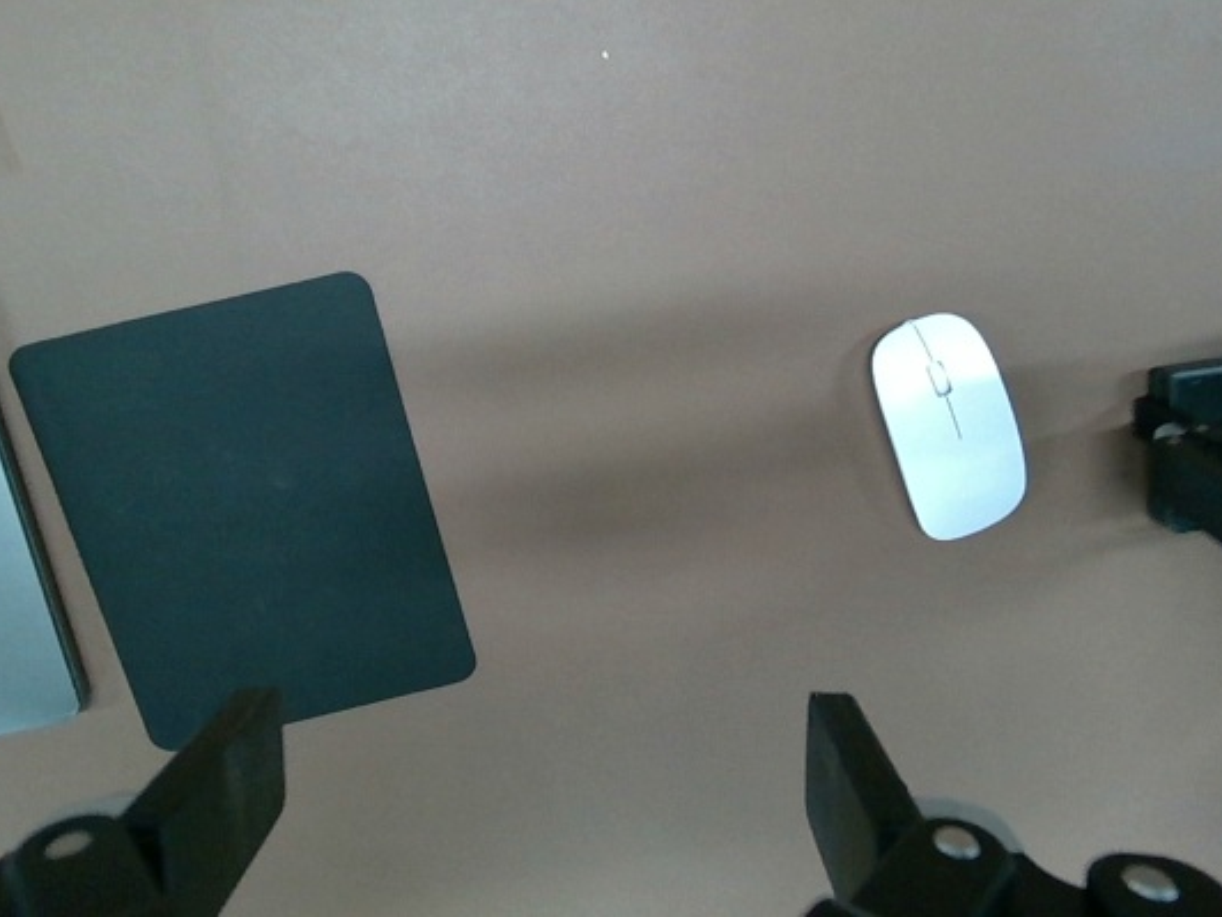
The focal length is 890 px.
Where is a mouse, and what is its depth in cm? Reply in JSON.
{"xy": [933, 371], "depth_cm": 41.2}
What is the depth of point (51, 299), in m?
0.39
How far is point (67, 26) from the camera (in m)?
0.36
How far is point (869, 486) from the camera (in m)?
0.44
